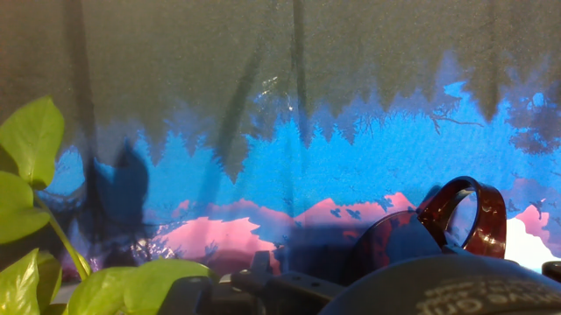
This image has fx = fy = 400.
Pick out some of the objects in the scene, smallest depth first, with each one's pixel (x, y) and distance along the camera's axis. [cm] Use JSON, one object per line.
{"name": "green leafy plant", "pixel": [31, 138], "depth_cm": 24.6}
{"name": "dark red mug", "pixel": [399, 236], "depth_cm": 37.3}

